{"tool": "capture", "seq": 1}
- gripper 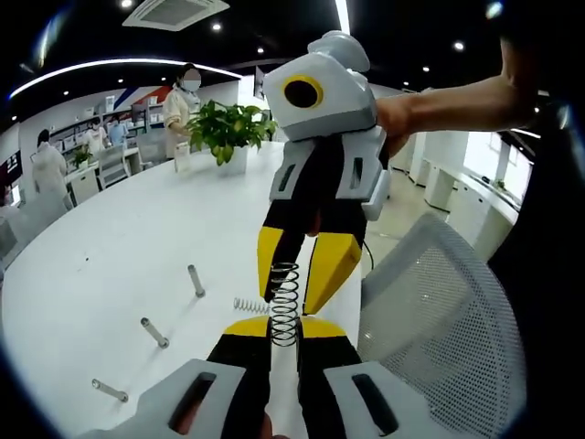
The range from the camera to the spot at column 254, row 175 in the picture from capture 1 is 80 centimeters.
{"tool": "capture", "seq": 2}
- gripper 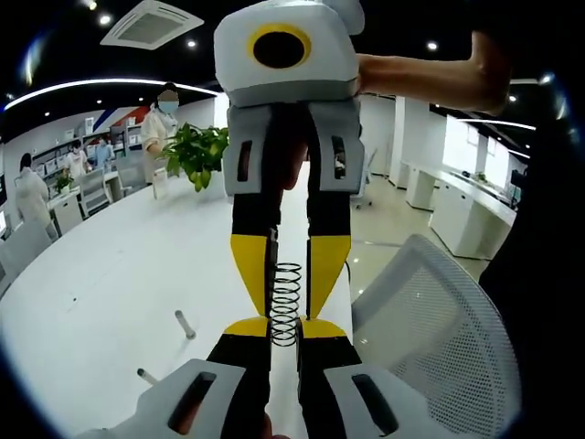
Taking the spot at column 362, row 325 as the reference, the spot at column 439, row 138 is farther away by 347 centimeters.
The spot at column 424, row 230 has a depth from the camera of 239 centimeters.
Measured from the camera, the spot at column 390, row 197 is 373 centimeters away.
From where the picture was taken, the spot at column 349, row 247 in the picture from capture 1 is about 10 centimeters away.
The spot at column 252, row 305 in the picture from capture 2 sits 31 centimeters from the camera.
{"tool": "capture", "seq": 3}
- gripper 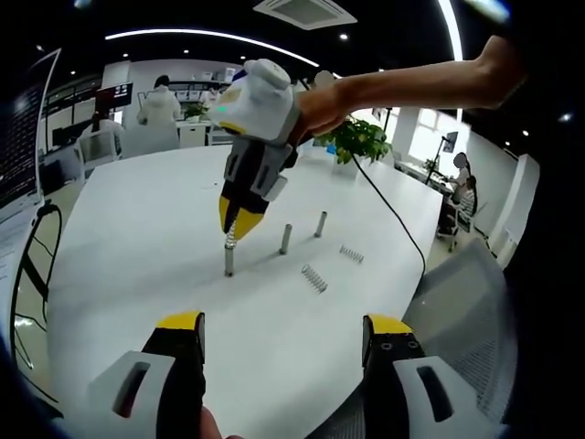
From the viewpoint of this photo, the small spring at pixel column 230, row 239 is 25 centimeters away.
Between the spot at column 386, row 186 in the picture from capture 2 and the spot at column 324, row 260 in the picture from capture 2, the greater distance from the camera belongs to the spot at column 386, row 186 in the picture from capture 2.
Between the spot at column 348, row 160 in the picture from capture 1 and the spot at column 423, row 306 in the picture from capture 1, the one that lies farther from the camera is the spot at column 423, row 306 in the picture from capture 1.
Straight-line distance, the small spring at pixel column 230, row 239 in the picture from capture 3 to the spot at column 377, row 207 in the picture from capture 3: 59 centimeters.
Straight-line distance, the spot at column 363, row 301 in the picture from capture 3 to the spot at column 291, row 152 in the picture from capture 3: 25 centimeters.
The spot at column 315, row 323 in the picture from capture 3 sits 24 centimeters from the camera.
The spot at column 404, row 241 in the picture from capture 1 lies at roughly 27 centimeters from the camera.
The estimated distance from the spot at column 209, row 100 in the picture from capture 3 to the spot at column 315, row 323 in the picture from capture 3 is 474 centimeters.
